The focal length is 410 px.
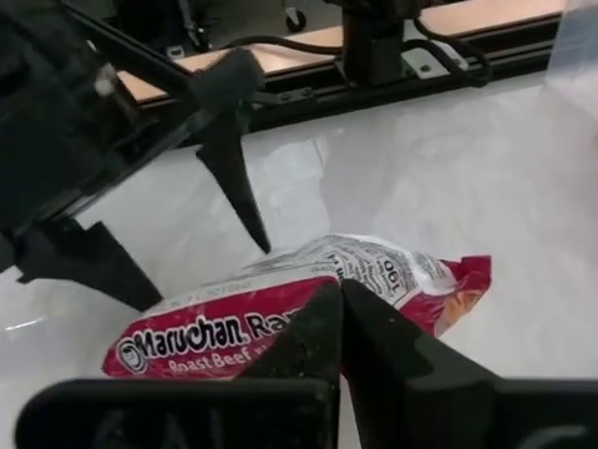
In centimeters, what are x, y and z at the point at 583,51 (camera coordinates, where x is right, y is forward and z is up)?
(23.3, 32.7, 14.1)

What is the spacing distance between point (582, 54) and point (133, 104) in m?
0.350

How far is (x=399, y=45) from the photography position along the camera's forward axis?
351 mm

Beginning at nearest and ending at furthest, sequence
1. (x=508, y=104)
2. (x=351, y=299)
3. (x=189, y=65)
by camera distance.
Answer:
(x=351, y=299) < (x=508, y=104) < (x=189, y=65)

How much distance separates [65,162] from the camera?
148 millimetres

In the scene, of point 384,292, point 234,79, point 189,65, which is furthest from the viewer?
point 189,65

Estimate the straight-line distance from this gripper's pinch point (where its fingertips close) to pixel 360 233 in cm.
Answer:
17.8

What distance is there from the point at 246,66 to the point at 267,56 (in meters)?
0.302

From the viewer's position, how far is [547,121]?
1.117 ft

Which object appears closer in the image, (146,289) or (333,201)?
(146,289)

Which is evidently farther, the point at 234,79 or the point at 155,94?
the point at 155,94

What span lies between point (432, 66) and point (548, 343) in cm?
26.3

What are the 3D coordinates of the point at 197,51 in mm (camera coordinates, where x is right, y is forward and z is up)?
(-586, 2310, 994)

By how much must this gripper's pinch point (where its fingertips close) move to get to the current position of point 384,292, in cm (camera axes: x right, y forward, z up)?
(1.4, 0.6, -0.1)

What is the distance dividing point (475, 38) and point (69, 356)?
444mm

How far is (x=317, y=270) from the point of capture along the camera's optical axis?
0.121m

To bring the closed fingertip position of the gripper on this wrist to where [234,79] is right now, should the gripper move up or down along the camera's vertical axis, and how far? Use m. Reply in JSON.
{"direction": "up", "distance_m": 0.083}

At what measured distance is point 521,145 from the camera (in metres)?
0.325

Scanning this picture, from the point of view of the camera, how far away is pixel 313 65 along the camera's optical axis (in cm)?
40.1

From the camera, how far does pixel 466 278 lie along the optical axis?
0.423 feet

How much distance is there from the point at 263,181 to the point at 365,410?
0.263 metres

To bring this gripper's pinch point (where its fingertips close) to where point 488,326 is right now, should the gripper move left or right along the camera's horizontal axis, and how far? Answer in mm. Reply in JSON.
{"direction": "right", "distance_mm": 99}

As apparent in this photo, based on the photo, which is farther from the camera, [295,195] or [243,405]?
[295,195]

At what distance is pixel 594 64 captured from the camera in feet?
1.057

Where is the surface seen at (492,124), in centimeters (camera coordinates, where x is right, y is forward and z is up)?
(16.7, 34.6, 8.6)

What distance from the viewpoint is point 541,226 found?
0.271m

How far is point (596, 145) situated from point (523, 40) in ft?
0.492
